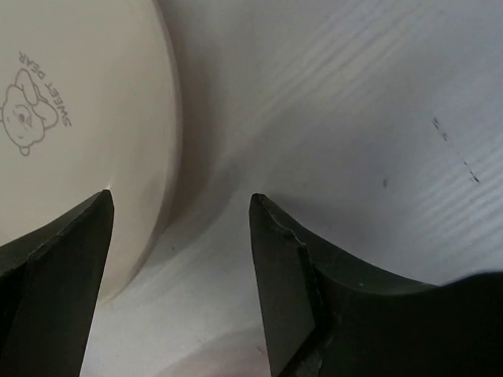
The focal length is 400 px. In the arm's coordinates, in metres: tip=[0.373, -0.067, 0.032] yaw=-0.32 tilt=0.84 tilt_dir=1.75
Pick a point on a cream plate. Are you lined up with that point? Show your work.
Cream plate: at (27, 95)
Going straight down, the gripper lands at: (200, 193)
Error right in the image ≈ -0.096 m
Error up in the image ≈ 0.040 m
Image right, in the arm's axes = (cos(yaw), sin(yaw)) = (cos(-0.32), sin(-0.32)) = (0.949, -0.315)
Image up, in the arm's axes = (-sin(yaw), cos(yaw)) = (0.315, 0.949)
Move = error right · image right + error up · image up = -0.096 · (0.949, -0.315) + 0.040 · (0.315, 0.949) = (-0.079, 0.068) m
Target = tip + move = (0.373, -0.067) + (-0.079, 0.068) = (0.294, 0.001) m
Length of the move = √((-0.079)² + 0.068²) = 0.104 m
Lined up (within 0.02 m)? 0.104 ≥ 0.02, so no
